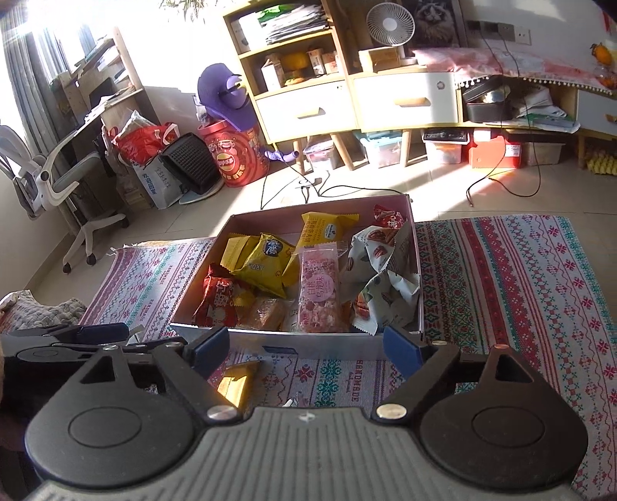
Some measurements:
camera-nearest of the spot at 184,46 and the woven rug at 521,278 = The woven rug at 521,278.
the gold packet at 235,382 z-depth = 23.9 centimeters.
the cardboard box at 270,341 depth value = 24.4 centimeters.
